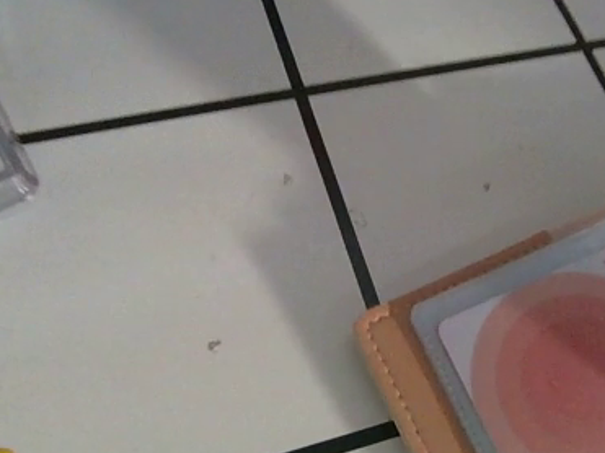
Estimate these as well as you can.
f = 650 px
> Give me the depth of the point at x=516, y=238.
17.8 centimeters
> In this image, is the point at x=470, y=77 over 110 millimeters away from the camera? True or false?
True
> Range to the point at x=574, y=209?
18.5 centimeters
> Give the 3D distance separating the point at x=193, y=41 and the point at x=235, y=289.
8.1 centimeters
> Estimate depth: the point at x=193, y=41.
19.8 centimeters
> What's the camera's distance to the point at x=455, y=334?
16.3 centimeters
